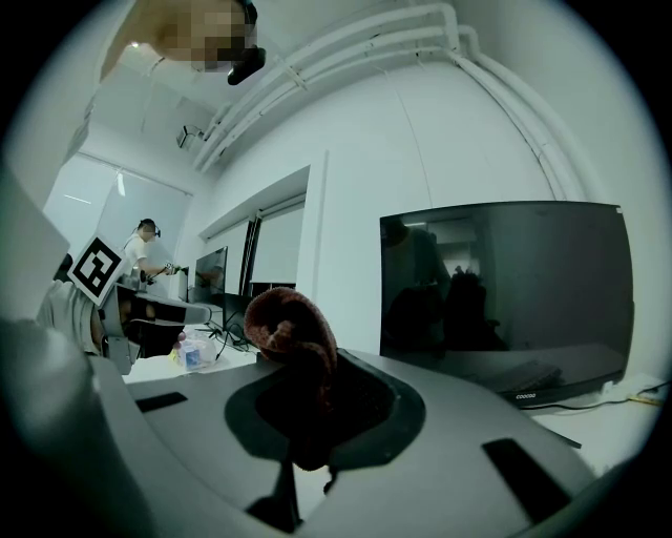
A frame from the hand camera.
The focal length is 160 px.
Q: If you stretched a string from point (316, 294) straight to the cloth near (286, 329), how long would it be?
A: about 0.593 m
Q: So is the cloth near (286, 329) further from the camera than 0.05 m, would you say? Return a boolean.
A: true
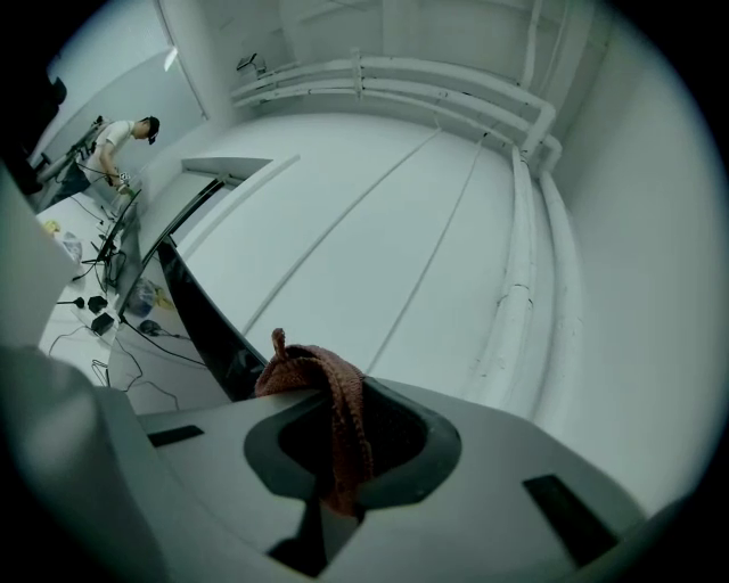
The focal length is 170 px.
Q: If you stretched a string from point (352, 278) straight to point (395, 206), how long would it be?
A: about 0.311 m
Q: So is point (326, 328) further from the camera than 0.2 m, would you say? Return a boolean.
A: true
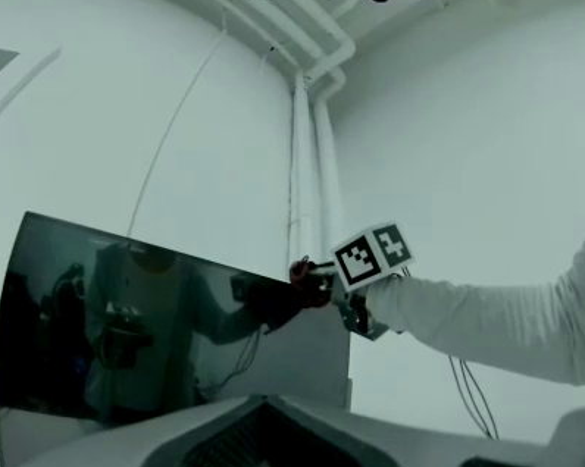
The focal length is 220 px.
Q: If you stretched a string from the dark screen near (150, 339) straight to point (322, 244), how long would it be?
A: about 0.812 m
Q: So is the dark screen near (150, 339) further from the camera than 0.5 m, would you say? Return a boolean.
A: false
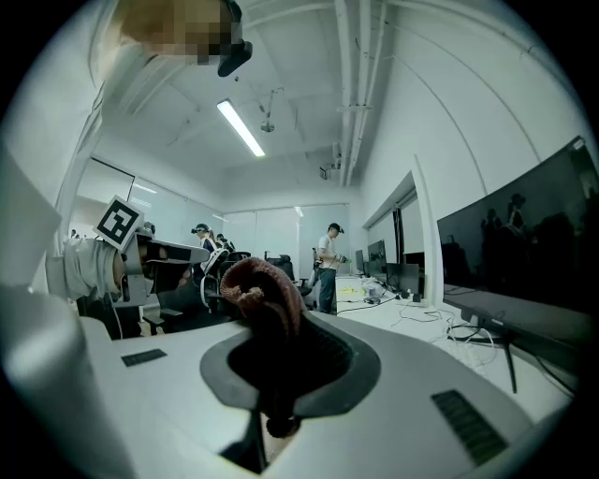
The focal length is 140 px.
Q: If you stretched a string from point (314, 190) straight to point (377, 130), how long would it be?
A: about 2.001 m
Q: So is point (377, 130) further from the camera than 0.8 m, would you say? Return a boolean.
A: true
